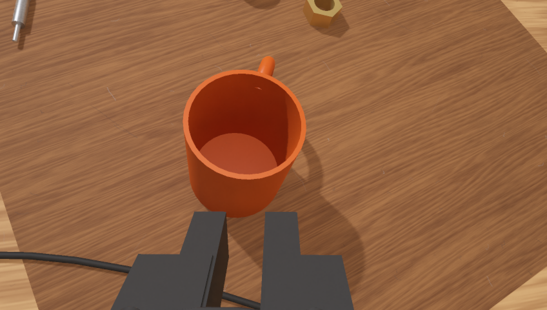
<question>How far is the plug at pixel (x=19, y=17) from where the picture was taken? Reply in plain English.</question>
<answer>Depth: 329mm.</answer>
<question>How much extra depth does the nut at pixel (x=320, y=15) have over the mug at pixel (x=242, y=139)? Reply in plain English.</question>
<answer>Estimated 53mm.</answer>
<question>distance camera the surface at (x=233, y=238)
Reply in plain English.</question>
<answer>About 294mm.</answer>
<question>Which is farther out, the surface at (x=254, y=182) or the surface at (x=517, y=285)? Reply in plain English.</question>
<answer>The surface at (x=517, y=285) sits farther back.</answer>
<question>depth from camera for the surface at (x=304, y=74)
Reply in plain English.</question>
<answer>Depth: 364mm.</answer>
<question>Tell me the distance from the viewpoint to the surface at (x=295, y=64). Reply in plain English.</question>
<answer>Its depth is about 367mm.</answer>
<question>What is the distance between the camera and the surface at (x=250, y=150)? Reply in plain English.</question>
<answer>Depth: 320mm.</answer>
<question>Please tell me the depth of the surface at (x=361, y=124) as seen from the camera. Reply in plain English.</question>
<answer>Estimated at 352mm.</answer>
